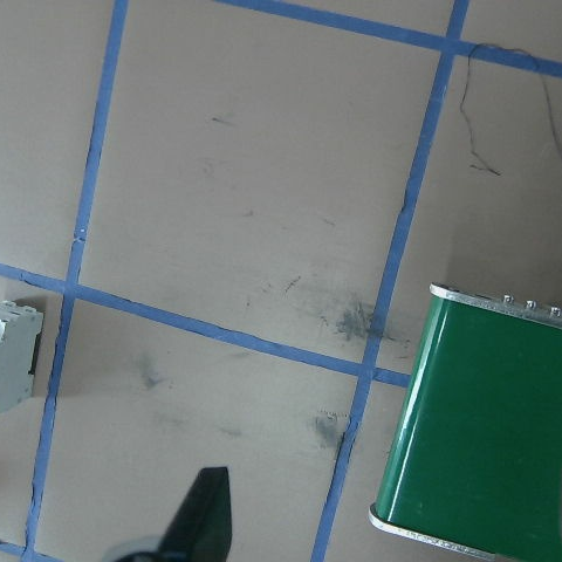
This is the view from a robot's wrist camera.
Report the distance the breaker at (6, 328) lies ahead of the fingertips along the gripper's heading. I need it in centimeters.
23 cm

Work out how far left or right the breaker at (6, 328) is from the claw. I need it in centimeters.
26 cm left

